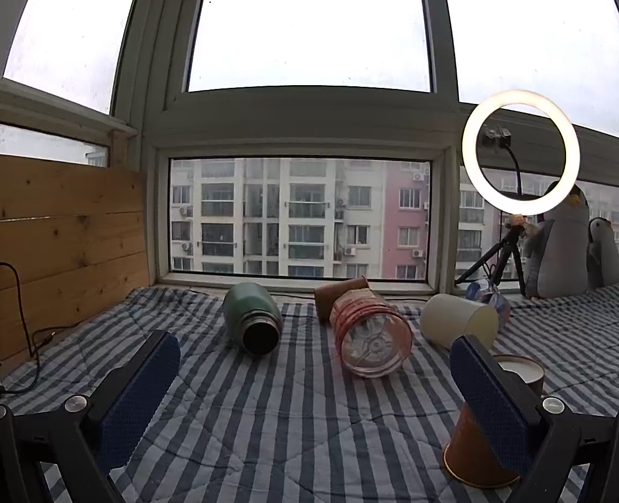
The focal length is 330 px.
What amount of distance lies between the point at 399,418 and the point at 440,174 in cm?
55.9

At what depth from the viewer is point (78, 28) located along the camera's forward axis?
1.387 feet

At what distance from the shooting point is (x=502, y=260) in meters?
0.59

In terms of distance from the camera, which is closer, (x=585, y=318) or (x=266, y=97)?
(x=585, y=318)

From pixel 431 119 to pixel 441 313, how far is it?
0.44 meters

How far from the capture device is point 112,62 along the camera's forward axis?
56.8 cm

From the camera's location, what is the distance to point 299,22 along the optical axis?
2.105 ft

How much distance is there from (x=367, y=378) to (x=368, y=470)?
5.68 inches

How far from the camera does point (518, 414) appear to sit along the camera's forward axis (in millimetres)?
63

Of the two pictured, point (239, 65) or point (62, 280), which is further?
point (239, 65)

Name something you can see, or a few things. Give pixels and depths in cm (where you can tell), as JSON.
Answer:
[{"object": "brown cup", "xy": [341, 291]}, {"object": "green flask", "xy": [255, 315], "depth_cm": 39.2}, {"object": "pink clear bottle", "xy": [368, 337]}, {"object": "blanket", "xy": [293, 438], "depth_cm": 23.7}, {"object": "cream cup", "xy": [459, 321], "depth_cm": 37.0}, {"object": "orange paper cup", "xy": [480, 449], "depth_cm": 16.6}]

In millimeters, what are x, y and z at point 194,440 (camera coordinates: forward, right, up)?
(223, -92, -153)

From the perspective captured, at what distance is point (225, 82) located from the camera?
2.206ft

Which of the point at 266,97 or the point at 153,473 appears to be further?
the point at 266,97

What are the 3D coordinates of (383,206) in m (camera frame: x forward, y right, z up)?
(0.739, 0.170, 0.102)

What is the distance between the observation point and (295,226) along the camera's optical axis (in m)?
0.76

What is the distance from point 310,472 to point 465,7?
99.3cm

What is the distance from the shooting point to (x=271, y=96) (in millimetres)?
650
